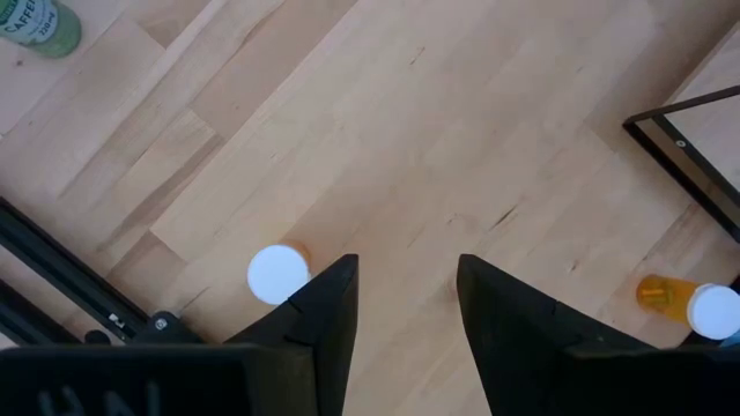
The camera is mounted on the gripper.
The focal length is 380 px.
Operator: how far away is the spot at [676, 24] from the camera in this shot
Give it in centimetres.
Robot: approx. 37.4 cm
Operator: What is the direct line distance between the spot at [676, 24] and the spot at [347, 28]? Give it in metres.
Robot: approx. 0.332 m
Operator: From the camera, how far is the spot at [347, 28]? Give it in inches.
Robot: approx. 13.5 in
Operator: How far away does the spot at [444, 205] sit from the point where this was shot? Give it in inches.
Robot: approx. 14.1 in
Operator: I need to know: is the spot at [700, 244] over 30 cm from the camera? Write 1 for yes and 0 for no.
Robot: 1
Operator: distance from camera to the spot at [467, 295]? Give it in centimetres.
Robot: approx. 9.6 cm
